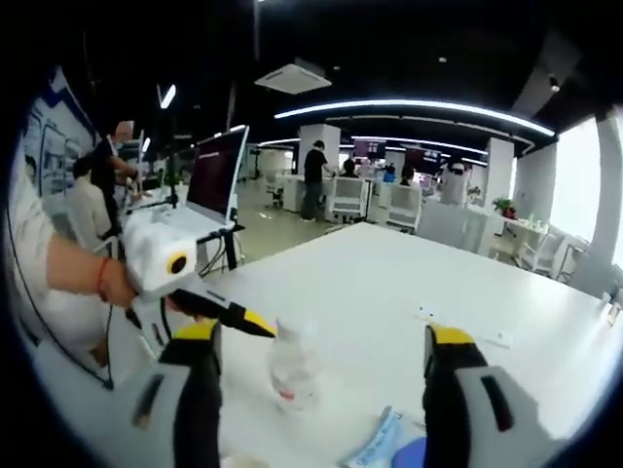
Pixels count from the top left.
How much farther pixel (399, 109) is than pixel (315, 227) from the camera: 55 cm.
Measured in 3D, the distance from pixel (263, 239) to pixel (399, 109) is 426 cm.
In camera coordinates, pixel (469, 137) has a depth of 400 cm.
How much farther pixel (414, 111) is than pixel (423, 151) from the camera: 108 cm.
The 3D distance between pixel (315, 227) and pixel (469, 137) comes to 492 cm.
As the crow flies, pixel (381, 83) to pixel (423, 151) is 145 cm.
